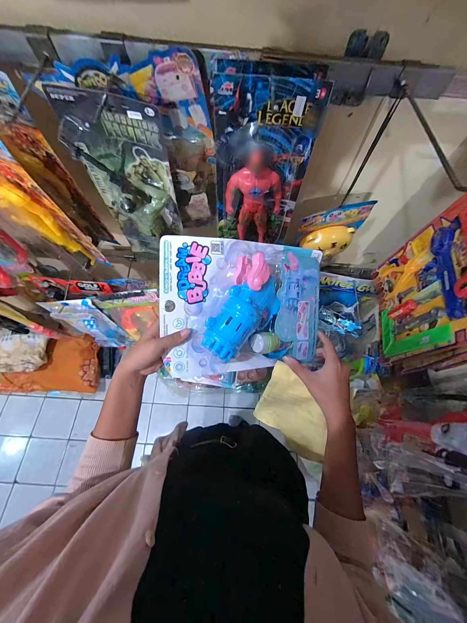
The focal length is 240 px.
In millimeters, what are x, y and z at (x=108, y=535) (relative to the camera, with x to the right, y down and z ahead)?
(-101, 181, 196)

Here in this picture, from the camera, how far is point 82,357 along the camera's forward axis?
4.200ft

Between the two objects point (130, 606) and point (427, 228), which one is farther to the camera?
point (427, 228)

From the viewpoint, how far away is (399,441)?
48.4cm

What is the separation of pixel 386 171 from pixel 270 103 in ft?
1.177

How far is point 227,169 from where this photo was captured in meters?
0.391

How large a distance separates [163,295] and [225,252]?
125 mm

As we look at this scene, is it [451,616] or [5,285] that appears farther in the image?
[5,285]

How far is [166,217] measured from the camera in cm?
49.7

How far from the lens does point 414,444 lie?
17.97 inches

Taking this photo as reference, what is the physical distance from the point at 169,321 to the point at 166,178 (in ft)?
0.788

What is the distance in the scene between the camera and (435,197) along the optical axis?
584 millimetres

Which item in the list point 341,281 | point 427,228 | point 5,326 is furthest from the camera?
point 5,326

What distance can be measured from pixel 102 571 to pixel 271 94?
0.497 metres

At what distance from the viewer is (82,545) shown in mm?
182

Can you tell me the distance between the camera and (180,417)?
4.251 feet

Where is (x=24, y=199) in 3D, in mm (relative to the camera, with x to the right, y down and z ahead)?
(-342, -183, 397)

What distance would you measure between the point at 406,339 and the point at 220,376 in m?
0.906

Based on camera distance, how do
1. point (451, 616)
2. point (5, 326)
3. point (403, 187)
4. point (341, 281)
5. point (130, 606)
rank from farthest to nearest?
point (5, 326), point (341, 281), point (403, 187), point (451, 616), point (130, 606)

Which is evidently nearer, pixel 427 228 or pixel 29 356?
pixel 427 228

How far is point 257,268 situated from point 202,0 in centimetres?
37.9

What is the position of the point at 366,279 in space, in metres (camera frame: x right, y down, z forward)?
(0.434, -0.105, 0.794)

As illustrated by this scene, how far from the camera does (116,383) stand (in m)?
0.365
